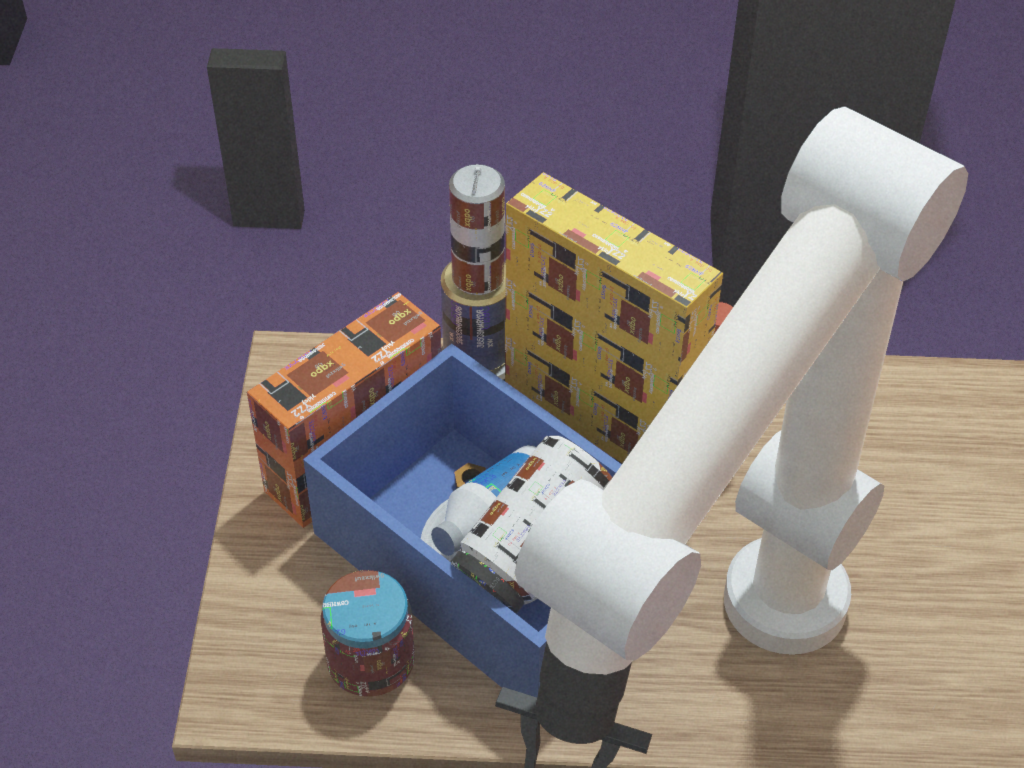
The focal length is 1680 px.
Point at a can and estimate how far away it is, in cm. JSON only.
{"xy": [477, 230], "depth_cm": 161.4}
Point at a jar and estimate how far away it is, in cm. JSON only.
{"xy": [367, 633], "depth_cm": 148.7}
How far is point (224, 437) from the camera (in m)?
2.84
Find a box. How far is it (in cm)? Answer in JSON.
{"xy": [334, 392], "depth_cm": 158.8}
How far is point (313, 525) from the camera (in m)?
1.66
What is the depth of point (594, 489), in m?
1.19
